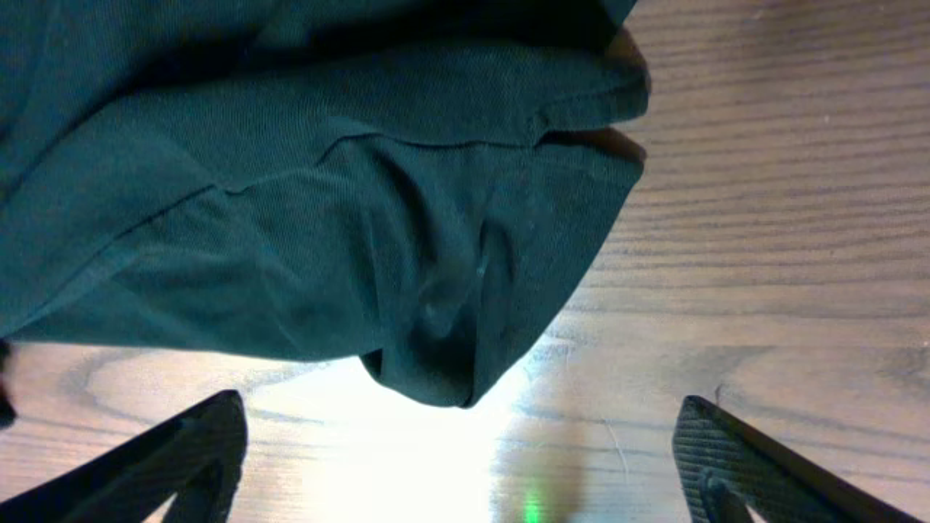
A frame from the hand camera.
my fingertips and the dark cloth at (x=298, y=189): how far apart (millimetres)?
103 mm
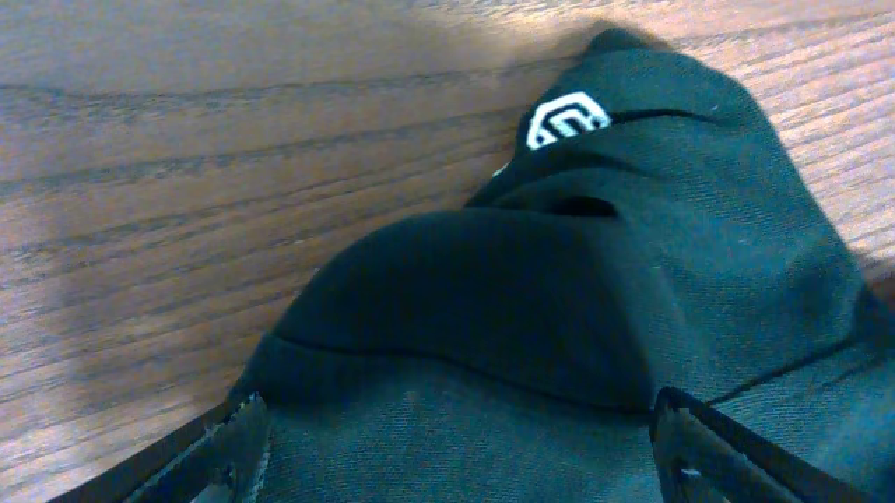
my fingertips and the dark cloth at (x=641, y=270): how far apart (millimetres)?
64 mm
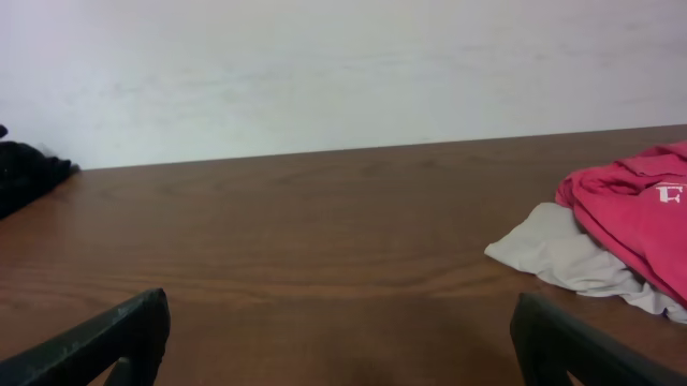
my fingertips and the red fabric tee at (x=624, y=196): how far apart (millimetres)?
361 mm
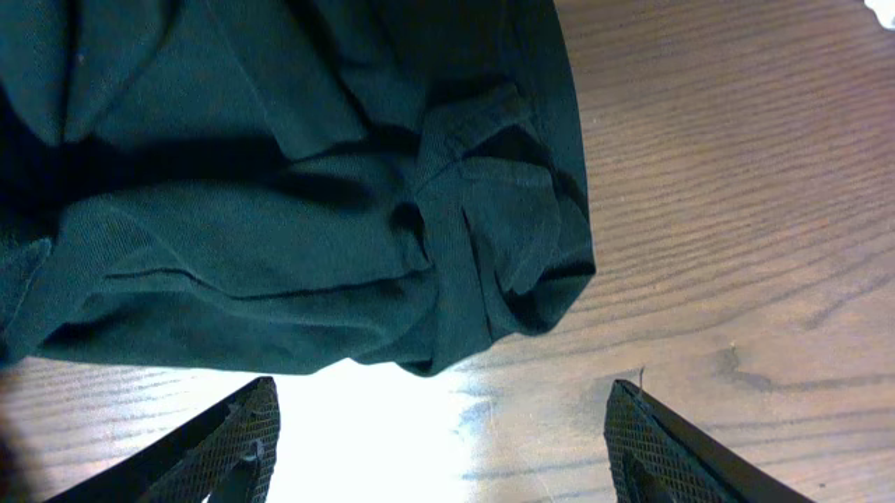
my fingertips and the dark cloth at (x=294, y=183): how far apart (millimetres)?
108 mm
